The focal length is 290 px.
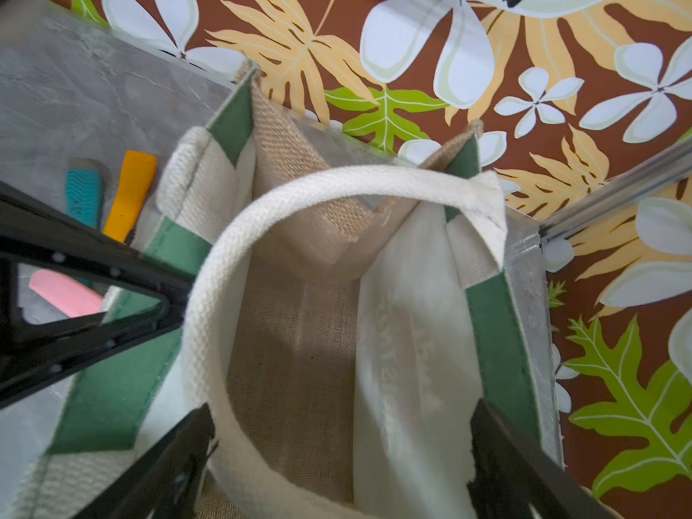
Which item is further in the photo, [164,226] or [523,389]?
[523,389]

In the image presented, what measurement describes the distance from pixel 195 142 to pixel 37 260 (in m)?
0.06

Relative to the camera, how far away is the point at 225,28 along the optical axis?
0.42 meters

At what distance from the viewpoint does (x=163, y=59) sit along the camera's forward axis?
0.43 metres

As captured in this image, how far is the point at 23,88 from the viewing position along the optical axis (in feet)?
1.15

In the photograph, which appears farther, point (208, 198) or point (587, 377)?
point (587, 377)

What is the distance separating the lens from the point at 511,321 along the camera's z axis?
0.14 metres

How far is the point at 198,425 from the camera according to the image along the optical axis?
0.09 meters

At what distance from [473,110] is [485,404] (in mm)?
455

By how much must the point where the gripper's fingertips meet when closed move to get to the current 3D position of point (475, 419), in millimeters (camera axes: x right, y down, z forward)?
(43, -4, -4)

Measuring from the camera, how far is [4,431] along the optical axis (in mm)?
241

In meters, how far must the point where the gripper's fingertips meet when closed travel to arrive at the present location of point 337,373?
0.25

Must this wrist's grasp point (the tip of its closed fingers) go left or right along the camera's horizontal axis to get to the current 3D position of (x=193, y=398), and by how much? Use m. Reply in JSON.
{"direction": "left", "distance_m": 0.049}

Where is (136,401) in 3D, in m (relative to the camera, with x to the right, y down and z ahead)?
(-0.084, 0.053, 0.113)

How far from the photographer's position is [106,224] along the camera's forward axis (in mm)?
322

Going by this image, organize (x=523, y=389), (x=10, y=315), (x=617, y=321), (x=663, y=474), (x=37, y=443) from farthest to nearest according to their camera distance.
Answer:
(x=617, y=321), (x=663, y=474), (x=37, y=443), (x=523, y=389), (x=10, y=315)

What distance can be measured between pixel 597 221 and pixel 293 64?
0.57 meters

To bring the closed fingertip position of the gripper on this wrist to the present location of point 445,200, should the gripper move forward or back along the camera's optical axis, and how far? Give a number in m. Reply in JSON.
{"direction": "forward", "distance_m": 0.022}

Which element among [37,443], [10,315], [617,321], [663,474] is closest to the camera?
[10,315]

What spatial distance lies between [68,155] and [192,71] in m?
0.21

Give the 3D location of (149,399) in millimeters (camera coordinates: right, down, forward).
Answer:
(-81, 53, 116)

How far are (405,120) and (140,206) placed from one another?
39.9 cm

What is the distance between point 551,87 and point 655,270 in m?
0.28

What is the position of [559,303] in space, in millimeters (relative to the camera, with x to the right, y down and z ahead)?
(390, 75, 547)

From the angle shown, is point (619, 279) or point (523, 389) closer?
point (523, 389)

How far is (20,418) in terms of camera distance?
0.25 m

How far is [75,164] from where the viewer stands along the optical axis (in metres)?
0.34
